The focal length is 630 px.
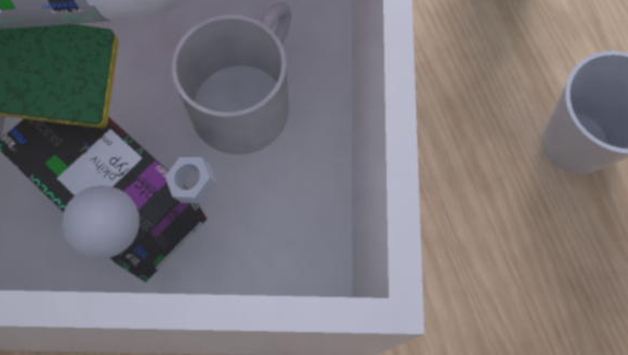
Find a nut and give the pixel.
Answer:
(181,173)

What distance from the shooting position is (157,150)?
0.494 metres

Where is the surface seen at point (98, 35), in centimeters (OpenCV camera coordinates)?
(-13.5, -8.9, 39.6)

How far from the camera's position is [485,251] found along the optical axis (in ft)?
1.559

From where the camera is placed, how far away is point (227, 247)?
471mm

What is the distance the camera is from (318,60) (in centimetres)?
51.9

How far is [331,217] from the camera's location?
0.479 metres

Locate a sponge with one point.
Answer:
(33,73)

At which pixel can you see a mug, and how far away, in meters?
(235, 80), 0.509 meters

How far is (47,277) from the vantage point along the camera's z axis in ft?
1.520

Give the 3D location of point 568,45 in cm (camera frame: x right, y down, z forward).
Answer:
(21.5, -11.2, 53.0)

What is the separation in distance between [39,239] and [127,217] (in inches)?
5.71

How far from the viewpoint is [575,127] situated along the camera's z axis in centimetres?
42.5

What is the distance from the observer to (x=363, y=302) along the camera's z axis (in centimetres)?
24.5
